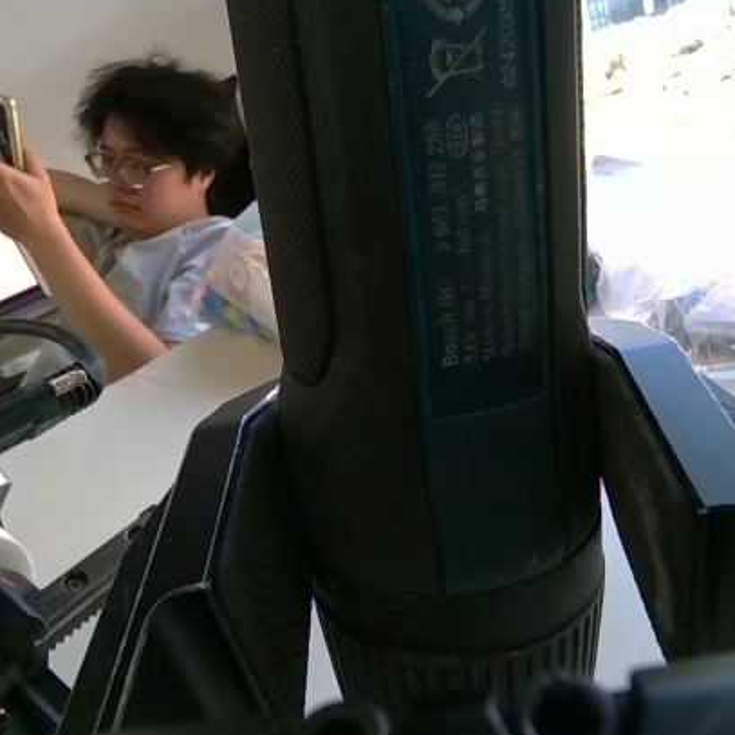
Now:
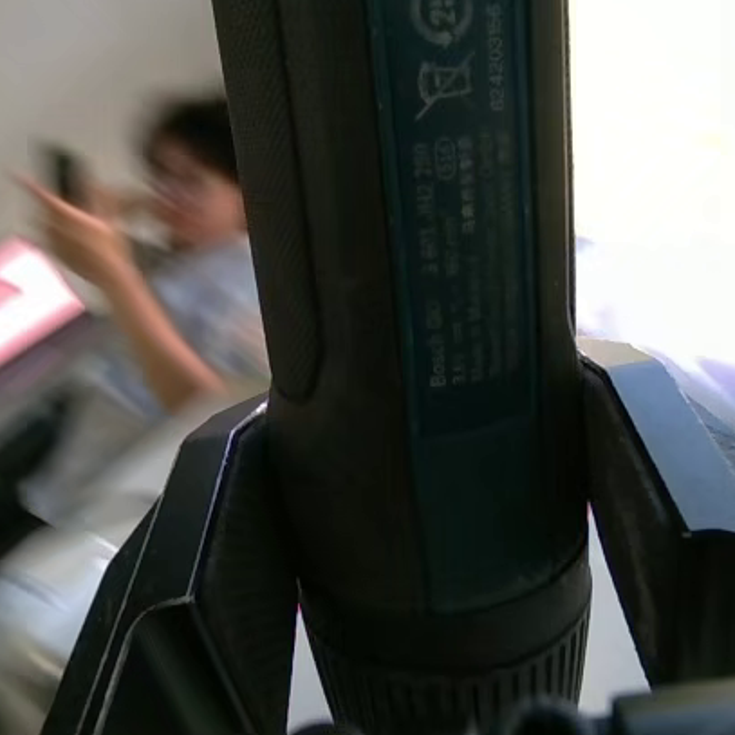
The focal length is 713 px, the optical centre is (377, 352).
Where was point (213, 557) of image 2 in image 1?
on the gripper
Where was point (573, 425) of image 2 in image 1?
on the gripper
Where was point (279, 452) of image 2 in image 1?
on the gripper
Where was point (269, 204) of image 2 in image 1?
on the gripper
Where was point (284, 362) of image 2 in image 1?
on the gripper
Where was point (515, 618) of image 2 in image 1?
on the gripper
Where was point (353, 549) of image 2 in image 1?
on the gripper
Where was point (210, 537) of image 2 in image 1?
on the gripper
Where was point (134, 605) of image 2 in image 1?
on the gripper
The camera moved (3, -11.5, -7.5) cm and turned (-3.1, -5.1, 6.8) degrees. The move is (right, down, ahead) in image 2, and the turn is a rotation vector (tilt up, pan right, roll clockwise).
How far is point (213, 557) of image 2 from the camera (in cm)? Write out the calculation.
Same point in image 1: it moves with the camera, so can't triangulate
Depth by eye ≈ 6.3 cm
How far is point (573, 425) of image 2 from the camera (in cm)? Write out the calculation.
Same point in image 1: it moves with the camera, so can't triangulate
Depth by eye ≈ 7.6 cm
